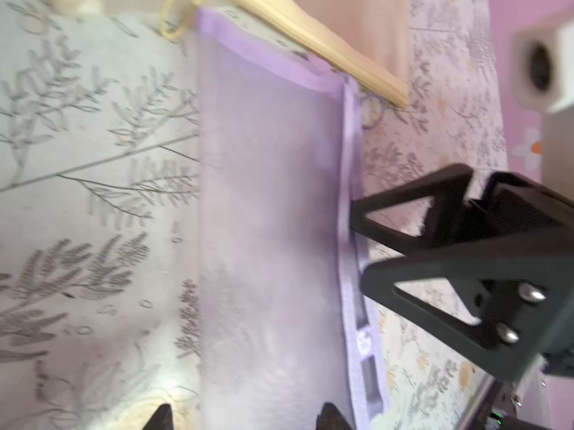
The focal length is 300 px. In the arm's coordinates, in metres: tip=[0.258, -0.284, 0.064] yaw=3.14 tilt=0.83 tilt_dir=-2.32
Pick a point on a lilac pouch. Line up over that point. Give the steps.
Lilac pouch: at (289, 335)
Spot straight below the gripper: (182, 372)
Gap right in the picture ≈ 0.066 m
Gap up in the picture ≈ 0.009 m
Picture right, in the arm's axes = (cos(yaw), sin(yaw)) = (cos(3.14), sin(3.14)) = (-1.000, 0.002)
Picture up, in the arm's axes = (-sin(yaw), cos(yaw)) = (-0.002, -1.000)
Move = gap right * picture right + gap up * picture up = 0.066 * (-1.000, 0.002) + 0.009 * (-0.002, -1.000) = (-0.066, -0.009) m
New position = tip + move = (0.258, -0.284) + (-0.066, -0.009) = (0.192, -0.293) m
Length of the move = sqrt((-0.066)^2 + (-0.009)^2) = 0.067 m
Already lined up (within 0.02 m)? 0.067 >= 0.02, so no
